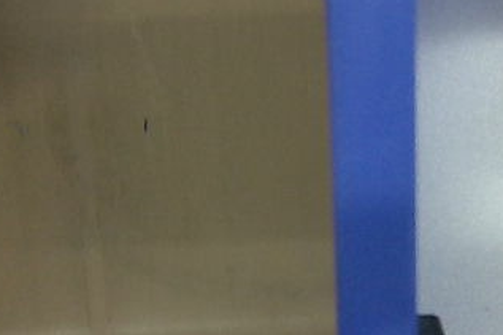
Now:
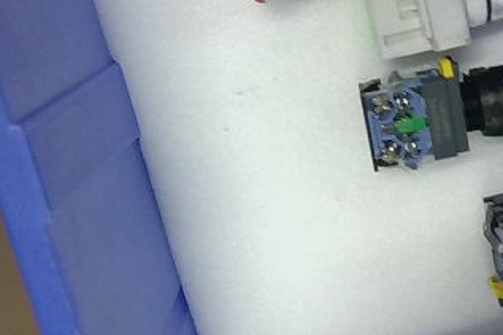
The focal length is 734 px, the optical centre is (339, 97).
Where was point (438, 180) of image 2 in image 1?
out of view
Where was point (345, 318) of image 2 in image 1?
out of view
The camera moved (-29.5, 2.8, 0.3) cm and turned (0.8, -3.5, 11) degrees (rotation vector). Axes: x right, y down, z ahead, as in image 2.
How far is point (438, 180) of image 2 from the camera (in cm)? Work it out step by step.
In image 1: out of view, so can't triangulate
Estimated depth: about 35.1 cm
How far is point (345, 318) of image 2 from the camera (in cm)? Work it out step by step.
In image 1: out of view, so can't triangulate
Estimated depth: about 36.3 cm
